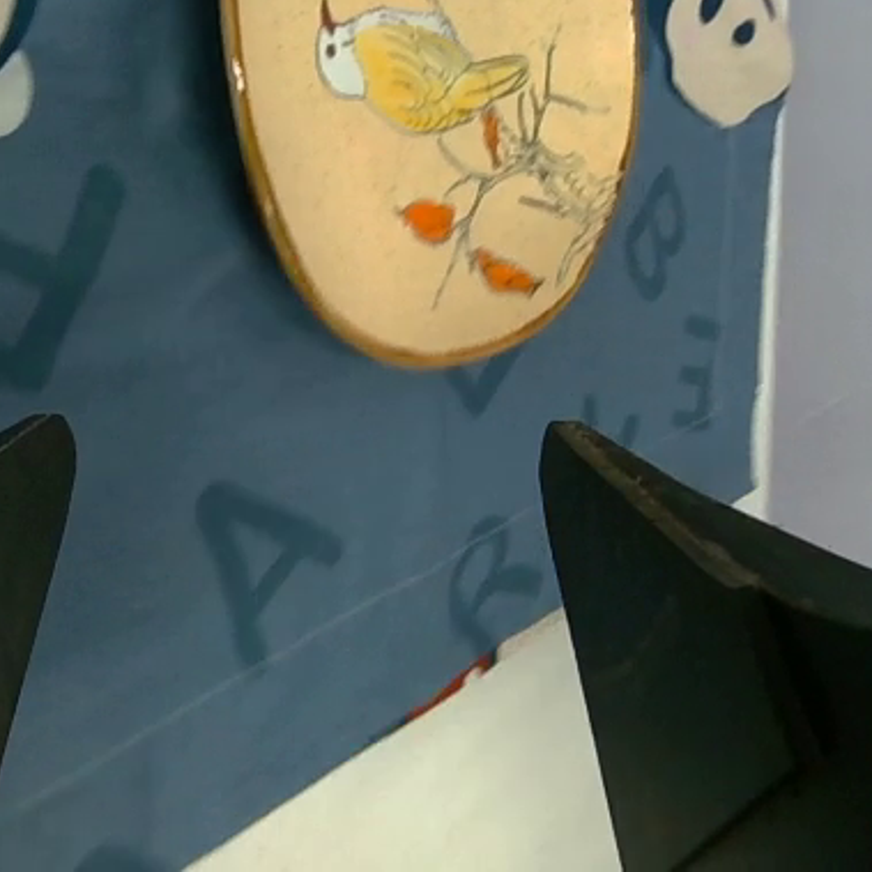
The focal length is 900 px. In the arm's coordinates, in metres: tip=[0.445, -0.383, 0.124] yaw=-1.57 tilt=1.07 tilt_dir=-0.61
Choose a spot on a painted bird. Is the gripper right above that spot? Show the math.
Painted bird: at (399, 60)
Going straight down, the gripper lands at: (44, 385)
Gap right in the image ≈ 0.110 m
Gap up in the image ≈ 0.089 m
Image right, in the arm's axes = (cos(yaw), sin(yaw)) = (cos(-1.57), sin(-1.57)) = (0.001, -1.000)
Image up, in the arm's axes = (-sin(yaw), cos(yaw)) = (1.000, 0.001)
Move = gap right * image right + gap up * image up = 0.110 * (0.001, -1.000) + 0.089 * (1.000, 0.001) = (0.089, -0.110) m
New position = tip + move = (0.445, -0.383) + (0.089, -0.110) = (0.534, -0.493) m
Length of the move = sqrt(0.089^2 + (-0.110)^2) = 0.141 m
Lined up (within 0.02 m)? 0.141 >= 0.02, so no
